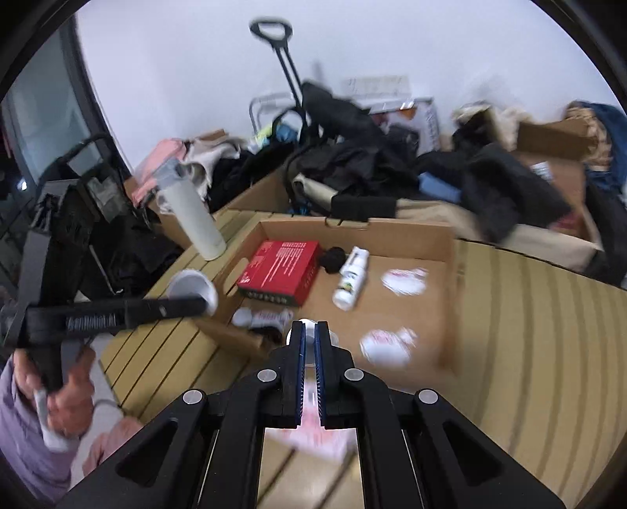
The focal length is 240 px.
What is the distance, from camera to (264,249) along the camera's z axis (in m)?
0.390

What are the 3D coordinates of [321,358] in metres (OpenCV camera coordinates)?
(0.005, 0.035, 0.088)

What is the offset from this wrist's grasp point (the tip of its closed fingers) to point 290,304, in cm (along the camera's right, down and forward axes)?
(-2.6, 1.8, 20.4)

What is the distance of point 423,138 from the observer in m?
0.627

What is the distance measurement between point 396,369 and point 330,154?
0.503 m

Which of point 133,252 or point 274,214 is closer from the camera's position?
point 274,214

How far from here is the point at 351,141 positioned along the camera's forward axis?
561 mm

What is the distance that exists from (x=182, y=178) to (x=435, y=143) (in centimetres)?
71.9

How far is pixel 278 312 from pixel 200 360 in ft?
0.467

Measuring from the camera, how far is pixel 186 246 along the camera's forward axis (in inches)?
31.90

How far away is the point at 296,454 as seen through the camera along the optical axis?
19.9cm

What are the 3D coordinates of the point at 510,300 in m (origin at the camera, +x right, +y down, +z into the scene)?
(0.278, 0.048, 0.245)

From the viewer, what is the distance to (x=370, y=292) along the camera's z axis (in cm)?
32.2

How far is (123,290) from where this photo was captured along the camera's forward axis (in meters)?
0.725

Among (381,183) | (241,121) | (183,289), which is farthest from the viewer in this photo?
(241,121)

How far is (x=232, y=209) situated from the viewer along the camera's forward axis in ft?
2.055

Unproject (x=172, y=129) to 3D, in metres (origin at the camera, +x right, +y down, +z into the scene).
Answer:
(-0.918, -0.921, 1.241)

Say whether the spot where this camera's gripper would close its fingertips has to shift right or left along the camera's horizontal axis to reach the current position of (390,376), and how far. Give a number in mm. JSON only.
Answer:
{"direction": "right", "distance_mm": 87}

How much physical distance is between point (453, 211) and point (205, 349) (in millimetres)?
471

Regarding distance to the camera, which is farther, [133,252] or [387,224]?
[133,252]

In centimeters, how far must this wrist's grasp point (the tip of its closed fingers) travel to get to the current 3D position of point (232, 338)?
15.9

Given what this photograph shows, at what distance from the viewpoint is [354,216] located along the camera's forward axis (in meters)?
0.510

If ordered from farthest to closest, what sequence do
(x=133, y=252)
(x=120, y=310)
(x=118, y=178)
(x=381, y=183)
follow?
(x=118, y=178) → (x=133, y=252) → (x=381, y=183) → (x=120, y=310)

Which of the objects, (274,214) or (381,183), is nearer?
(381,183)

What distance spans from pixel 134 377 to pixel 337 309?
1.229ft

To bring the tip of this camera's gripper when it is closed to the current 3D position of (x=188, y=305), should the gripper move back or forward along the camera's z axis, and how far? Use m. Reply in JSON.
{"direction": "forward", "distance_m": 0.042}

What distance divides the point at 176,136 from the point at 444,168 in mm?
1590
